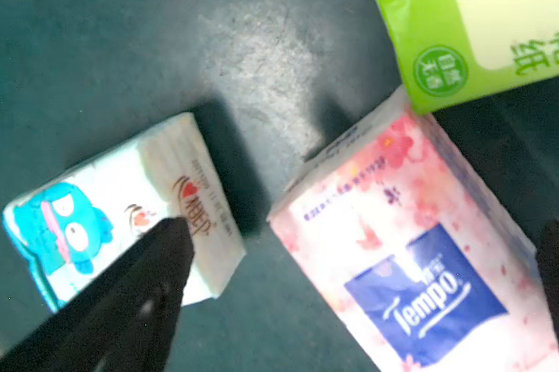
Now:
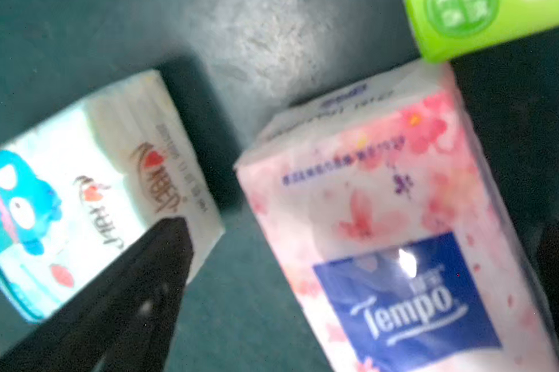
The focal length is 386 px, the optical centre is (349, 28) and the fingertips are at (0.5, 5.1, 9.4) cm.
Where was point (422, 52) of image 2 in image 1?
[411, 106]
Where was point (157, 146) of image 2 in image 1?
[192, 178]
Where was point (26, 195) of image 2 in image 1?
[81, 221]
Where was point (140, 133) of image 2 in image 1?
[179, 167]
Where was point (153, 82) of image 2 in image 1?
[188, 123]
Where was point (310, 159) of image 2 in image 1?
[321, 195]
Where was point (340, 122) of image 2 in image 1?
[337, 160]
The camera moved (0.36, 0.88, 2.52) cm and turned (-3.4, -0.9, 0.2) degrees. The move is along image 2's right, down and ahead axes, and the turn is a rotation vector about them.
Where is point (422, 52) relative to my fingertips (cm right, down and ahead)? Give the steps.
Same point in image 1: (411, 106)
Lens distortion: small, but non-square pixels can throw off triangulation
Depth ≈ 7.6 cm
Right of the camera = (x - centre x) * depth / focal length = (422 - 349) * 7.6 / 386 = 1.4 cm
Down from the camera = (y - centre y) * depth / focal length = (52 - 28) * 7.6 / 386 = 0.5 cm
From the fingertips = (right, down, depth) - fingertips = (1.4, 0.5, 7.6) - (0.5, 5.1, 9.4) = (0.9, -4.6, -1.8) cm
Would the fingertips close on that exact spot? no
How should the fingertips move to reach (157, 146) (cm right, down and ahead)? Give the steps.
Same point in image 1: (192, 178)
Lens distortion: small
With the camera's turn undone = (192, 178) rotated by (3.4, 0.9, -0.2) degrees = (203, 152)
Parallax in x = 203 - 157 = 46 px
Pixels from centre = 203 - 349 = -146 px
Depth = (focal length * move right - pixels from centre * move ahead) / parallax = (386 * 0.36 - (-146) * 2.52) / 46 = (138.96 - (-367.92)) / 46 = 506.88 / 46 = 11.0 cm
Right of the camera ≈ -5.5 cm
Down from the camera ≈ 3.1 cm
From the fingertips = (right, down, depth) - fingertips = (-5.5, 3.1, 11.0) - (0.5, 5.1, 9.4) = (-6.0, -2.0, 1.6) cm
Would the fingertips close on that exact spot? no
